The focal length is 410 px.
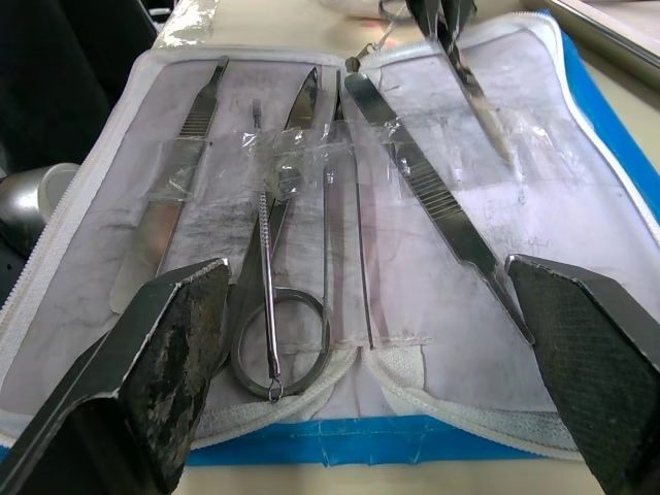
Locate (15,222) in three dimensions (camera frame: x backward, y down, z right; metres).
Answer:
(-0.290, -0.017, -0.227)

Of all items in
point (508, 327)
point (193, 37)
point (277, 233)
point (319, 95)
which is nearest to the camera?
point (508, 327)

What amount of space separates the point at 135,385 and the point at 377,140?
0.10 metres

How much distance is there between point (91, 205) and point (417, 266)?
98 mm

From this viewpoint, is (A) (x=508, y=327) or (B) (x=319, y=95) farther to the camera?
(B) (x=319, y=95)

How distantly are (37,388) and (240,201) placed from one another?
67 millimetres

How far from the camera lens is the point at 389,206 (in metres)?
0.12

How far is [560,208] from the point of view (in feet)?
0.37

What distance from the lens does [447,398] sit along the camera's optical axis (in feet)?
0.28

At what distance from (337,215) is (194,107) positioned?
8.0 cm

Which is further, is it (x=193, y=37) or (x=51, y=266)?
(x=193, y=37)

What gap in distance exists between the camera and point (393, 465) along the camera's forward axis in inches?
3.20

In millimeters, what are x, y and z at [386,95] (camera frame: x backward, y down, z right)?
(-153, -57, 22)

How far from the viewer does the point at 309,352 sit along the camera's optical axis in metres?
0.09

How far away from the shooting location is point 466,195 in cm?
11.9

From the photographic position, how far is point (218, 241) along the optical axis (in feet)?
0.37

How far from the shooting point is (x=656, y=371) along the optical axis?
0.06 m

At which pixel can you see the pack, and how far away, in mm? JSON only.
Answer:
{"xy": [608, 134], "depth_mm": 136}
